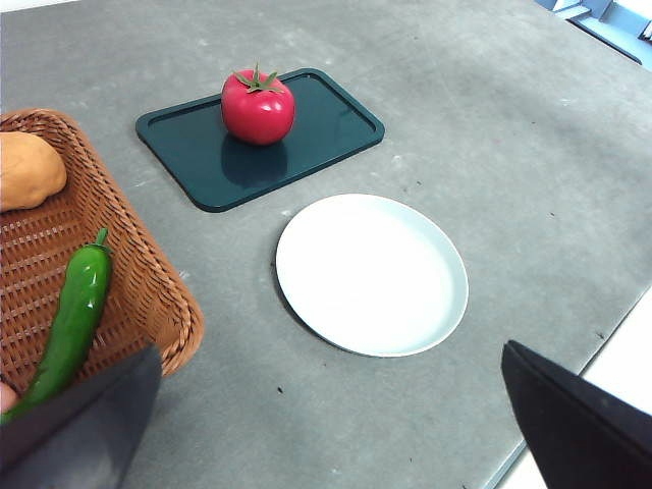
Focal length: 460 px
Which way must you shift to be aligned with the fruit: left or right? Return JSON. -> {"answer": "left"}
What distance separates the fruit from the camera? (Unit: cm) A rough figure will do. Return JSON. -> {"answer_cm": 38}
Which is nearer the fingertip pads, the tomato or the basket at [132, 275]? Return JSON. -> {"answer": "basket"}
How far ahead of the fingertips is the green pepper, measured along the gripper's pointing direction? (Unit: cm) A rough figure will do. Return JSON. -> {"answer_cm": 19}
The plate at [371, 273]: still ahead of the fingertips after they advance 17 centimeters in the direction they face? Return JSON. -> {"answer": true}
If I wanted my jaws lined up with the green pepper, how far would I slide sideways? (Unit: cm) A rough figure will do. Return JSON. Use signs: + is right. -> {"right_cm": -19}
